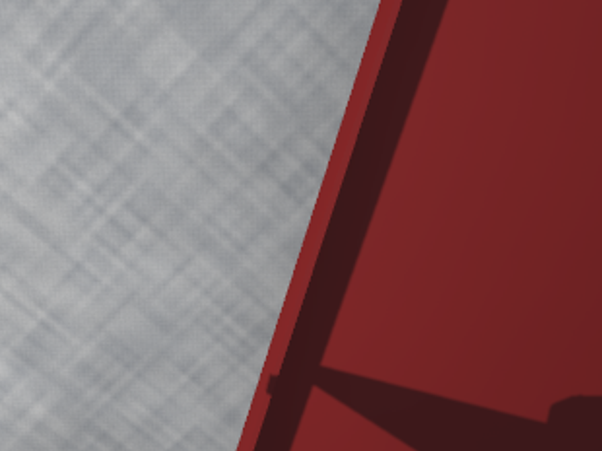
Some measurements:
Input: From where this photo was taken, how far away is the tray at x=527, y=218? Report lengths in mm.
Output: That's 229 mm.
Input: please estimate depth for the point at x=265, y=360
Report lengths in mm.
Output: It's 242 mm away.
Input: Could you figure out which of the point at x=101, y=175 and the point at x=585, y=366 is farther away?
Output: The point at x=585, y=366 lies farther out.
